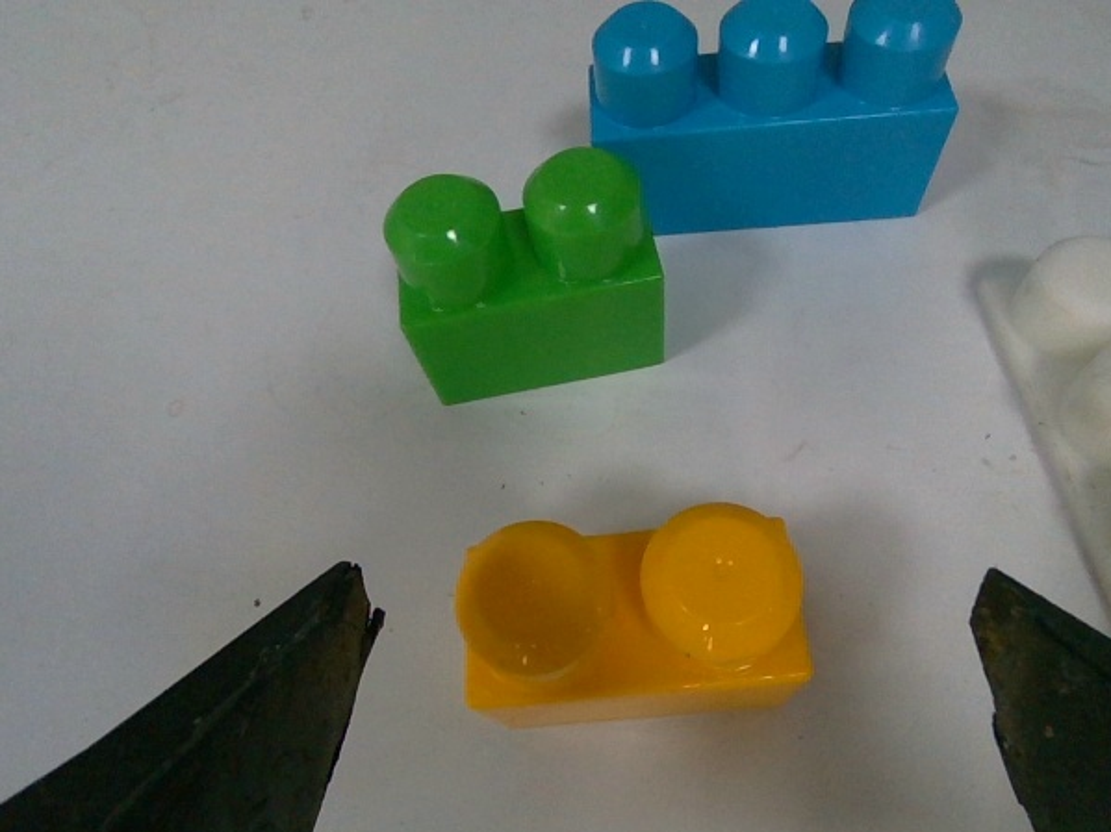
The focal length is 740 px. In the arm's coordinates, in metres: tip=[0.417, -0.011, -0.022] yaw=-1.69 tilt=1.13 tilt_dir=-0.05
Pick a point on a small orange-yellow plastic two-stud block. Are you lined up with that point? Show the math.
Small orange-yellow plastic two-stud block: pixel (677, 619)
Where the gripper would land if it went straight down: (669, 663)
Gap right in the picture ≈ 0.002 m
Gap up in the picture ≈ 0.002 m
Picture right, in the arm's axes = (cos(yaw), sin(yaw)) = (cos(-1.69), sin(-1.69)) = (-0.119, -0.993)
Picture up, in the arm's axes = (-sin(yaw), cos(yaw)) = (0.993, -0.119)
Move = gap right * picture right + gap up * picture up = 0.002 * (-0.119, -0.993) + 0.002 * (0.993, -0.119) = (0.002, -0.002) m
New position = tip + move = (0.417, -0.011) + (0.002, -0.002) = (0.419, -0.013) m
Length of the move = sqrt(0.002^2 + (-0.002)^2) = 0.003 m
Lined up (within 0.02 m)? 0.003 < 0.02, so yes
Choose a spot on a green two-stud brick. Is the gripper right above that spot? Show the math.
Green two-stud brick: pixel (542, 295)
Where the gripper would land if it went straight down: (669, 663)
Gap right in the picture ≈ -0.025 m
Gap up in the picture ≈ 0.084 m
Picture right, in the arm's axes = (cos(yaw), sin(yaw)) = (cos(-1.69), sin(-1.69)) = (-0.119, -0.993)
Picture up, in the arm's axes = (-sin(yaw), cos(yaw)) = (0.993, -0.119)
Move = gap right * picture right + gap up * picture up = -0.025 * (-0.119, -0.993) + 0.084 * (0.993, -0.119) = (0.086, 0.015) m
New position = tip + move = (0.417, -0.011) + (0.086, 0.015) = (0.503, 0.004) m
Length of the move = sqrt(0.086^2 + 0.015^2) = 0.087 m
Lined up (within 0.02 m)? 0.087 >= 0.02, so no
